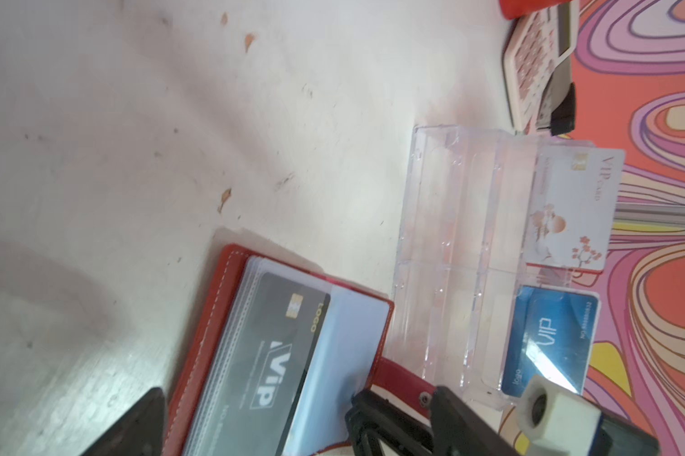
Operator: Which fits the blank to make this true, closer to or farther from: 'the dark grey VIP credit card near column 273, row 350 is ___ the camera than the blue credit card near column 554, row 316'?
Robot: closer to
Operator: If the arm reached for the image centre instead of the blue credit card near column 554, row 316, which way would it need to shift to reach the blue credit card near column 554, row 316, right or left?
Robot: right
Operator: If someone wants to set a spoon beside the blue credit card near column 554, row 316 on the side opposite the gripper, which side, left or right, in the camera's view should they use?
Robot: right
